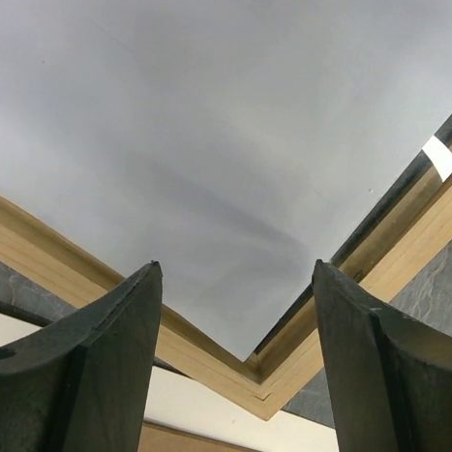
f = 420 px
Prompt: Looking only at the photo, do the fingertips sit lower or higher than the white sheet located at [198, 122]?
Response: lower

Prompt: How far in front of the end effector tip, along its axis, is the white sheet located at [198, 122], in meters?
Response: 0.049

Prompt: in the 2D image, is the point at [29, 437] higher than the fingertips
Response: no

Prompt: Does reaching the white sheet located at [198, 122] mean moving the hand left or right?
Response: left

